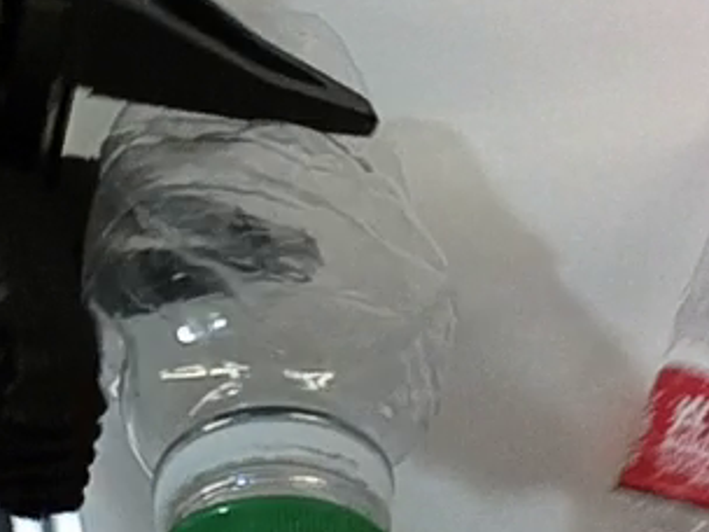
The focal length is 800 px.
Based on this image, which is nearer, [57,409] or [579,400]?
[57,409]

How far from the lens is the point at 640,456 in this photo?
10.53 inches

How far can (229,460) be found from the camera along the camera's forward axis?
9.6 cm

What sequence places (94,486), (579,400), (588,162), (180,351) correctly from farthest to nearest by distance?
(588,162), (579,400), (94,486), (180,351)

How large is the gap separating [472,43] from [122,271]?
28.2cm

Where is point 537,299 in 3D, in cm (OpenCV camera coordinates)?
(7.7, 1.5, 33.0)

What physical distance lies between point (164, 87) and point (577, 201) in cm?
23.4

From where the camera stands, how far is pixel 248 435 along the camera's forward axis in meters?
0.100

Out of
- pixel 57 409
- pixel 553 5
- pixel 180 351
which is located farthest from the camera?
pixel 553 5

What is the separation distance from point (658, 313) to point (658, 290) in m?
0.010

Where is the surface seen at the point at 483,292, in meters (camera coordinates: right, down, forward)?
(0.054, 0.011, 0.330)

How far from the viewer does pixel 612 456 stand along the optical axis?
30.9cm

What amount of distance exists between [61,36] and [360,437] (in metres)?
0.095

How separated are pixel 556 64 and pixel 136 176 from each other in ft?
0.899

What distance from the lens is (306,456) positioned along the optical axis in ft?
0.320

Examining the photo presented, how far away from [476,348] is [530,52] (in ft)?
0.491

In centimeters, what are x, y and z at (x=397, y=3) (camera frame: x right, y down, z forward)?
(2.3, -12.9, 37.9)

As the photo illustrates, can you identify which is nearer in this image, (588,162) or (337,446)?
(337,446)

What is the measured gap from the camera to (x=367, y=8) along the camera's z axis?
377mm

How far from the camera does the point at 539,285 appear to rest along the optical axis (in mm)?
332

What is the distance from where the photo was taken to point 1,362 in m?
0.092

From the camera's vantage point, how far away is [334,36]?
1.211 feet

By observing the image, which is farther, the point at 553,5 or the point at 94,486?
the point at 553,5
